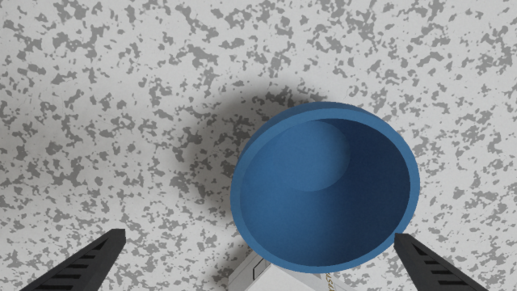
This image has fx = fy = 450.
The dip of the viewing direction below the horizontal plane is 65 deg.
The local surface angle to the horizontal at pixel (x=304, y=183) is 0 deg.
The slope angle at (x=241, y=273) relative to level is 90 deg.
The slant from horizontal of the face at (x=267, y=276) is 1 deg.
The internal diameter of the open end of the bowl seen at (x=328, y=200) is 7 centimeters.
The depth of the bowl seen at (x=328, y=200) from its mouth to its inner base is 4 centimeters.
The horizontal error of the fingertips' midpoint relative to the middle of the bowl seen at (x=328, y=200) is 3 centimeters.
